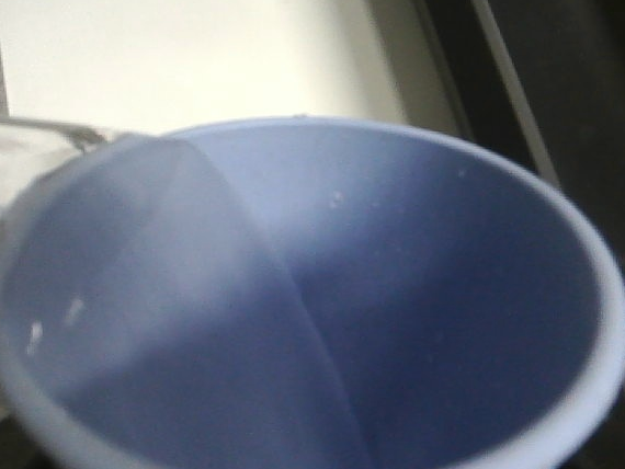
Between the spot at (453,402) and the spot at (66,260), how far is it? In mm, please. -> 85 millimetres
Depth estimate for the spot at (400,461), please. In mm, please. -> 134 millimetres
What's the distance from my viewpoint to the spot at (531,34)? In mm, please. -> 289 millimetres
So how far is the spot at (581,145) from the spot at (433,18)? In mm, please. -> 100 millimetres
What distance is the spot at (581,145) from the camera at? In mm, please. -> 278 millimetres
Does the spot at (433,18) sit beyond the 200 millimetres mark from the camera? -> yes
Estimate the distance that separates the spot at (400,461) and the spot at (356,285). In mm, please. -> 44 millimetres
